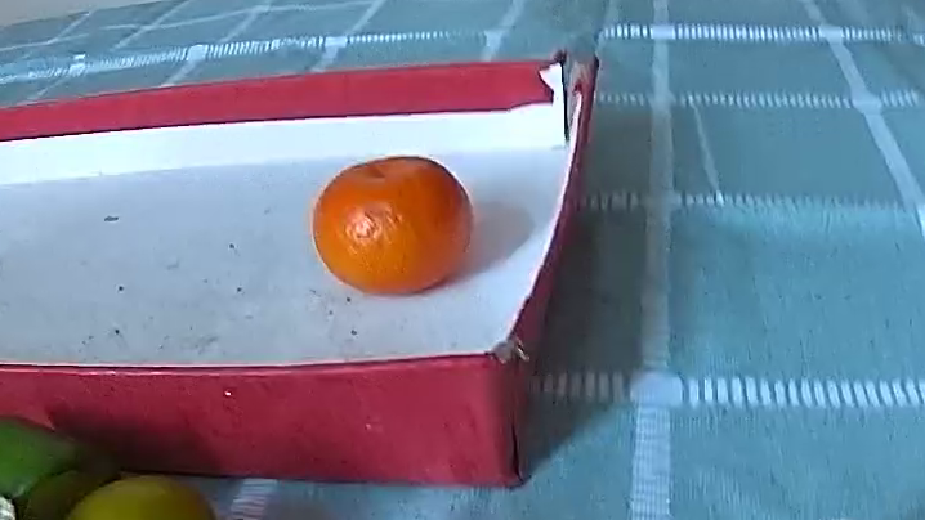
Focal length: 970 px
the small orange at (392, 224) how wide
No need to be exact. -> 2 inches.
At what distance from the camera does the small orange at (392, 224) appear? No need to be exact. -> 10 inches.
